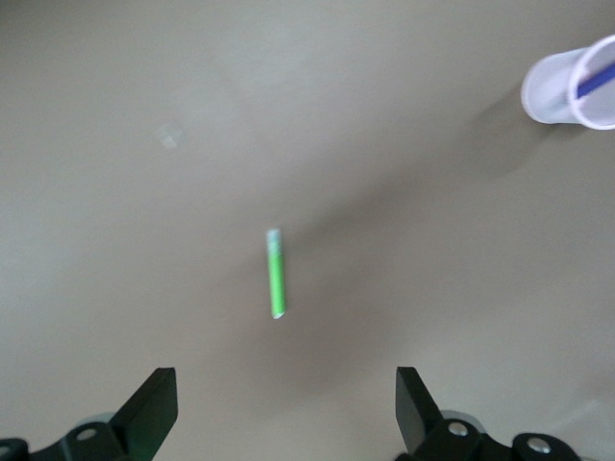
1. How far must I translate sideways so my jaws align with the green pen?
left: 3.8 centimetres
2. How far is it, along the gripper's heading, from the fingertips to the green pen?
35.8 centimetres
